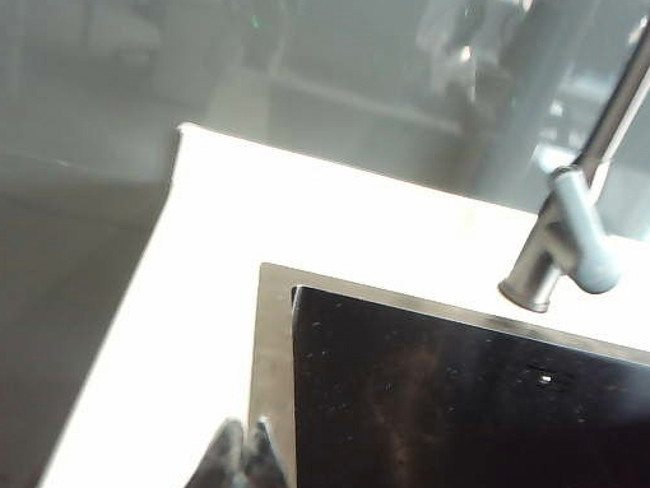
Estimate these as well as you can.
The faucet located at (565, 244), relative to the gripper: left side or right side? Right.
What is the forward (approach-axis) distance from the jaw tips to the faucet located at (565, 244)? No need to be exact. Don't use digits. Twelve inches.
